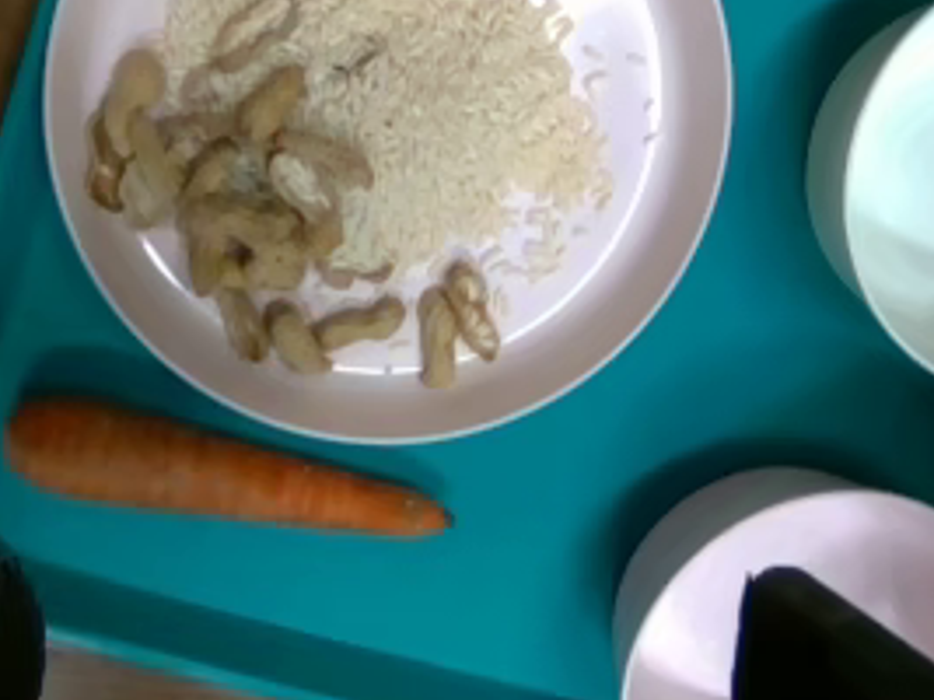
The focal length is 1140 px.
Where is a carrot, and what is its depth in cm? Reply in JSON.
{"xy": [96, 453], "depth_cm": 30.6}
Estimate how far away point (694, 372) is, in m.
0.35
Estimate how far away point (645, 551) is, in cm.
34.3
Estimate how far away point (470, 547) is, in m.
0.35
